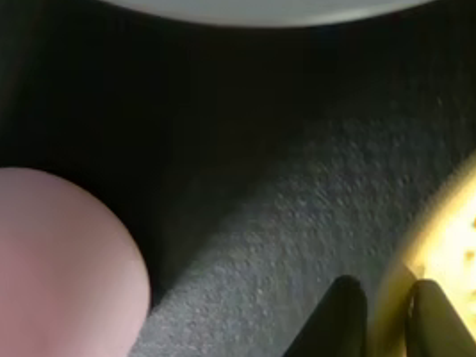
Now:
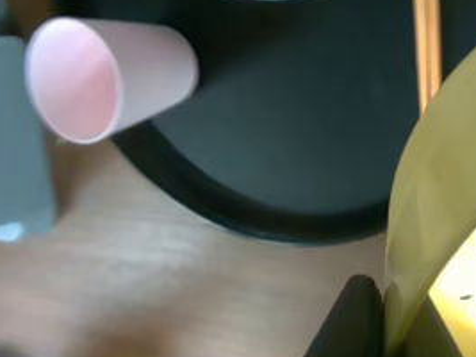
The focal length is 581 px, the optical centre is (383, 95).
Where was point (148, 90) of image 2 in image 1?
out of view
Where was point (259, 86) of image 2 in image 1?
[341, 270]
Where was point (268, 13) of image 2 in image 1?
[326, 65]
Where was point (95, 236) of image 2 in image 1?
out of view
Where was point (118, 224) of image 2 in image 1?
out of view
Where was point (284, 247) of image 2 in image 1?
out of view
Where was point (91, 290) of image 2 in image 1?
out of view
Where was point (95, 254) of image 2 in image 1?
out of view
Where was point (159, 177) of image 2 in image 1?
out of view
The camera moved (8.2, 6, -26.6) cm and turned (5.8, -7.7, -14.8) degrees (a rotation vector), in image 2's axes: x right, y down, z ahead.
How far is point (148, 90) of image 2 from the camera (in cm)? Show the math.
In image 1: out of view, so can't triangulate
Depth by eye ~ 36.5 cm
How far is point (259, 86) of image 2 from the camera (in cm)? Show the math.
In image 1: (341, 270)
Lens distortion: small
Corrected for the turn = (341, 270) rotated by (-5.8, 7.7, 14.8) degrees = (366, 327)
Disparity in y = 327 - 86 = 241 px
Pixels from centre = 327 - 95 = 232 px
Depth = (focal length * move down - pixels from centre * move ahead) / disparity = (581 * 6 - 232 * (-26.6)) / 241 = (3486 - (-6171.2)) / 241 = 9657.2 / 241 = 40.1 cm
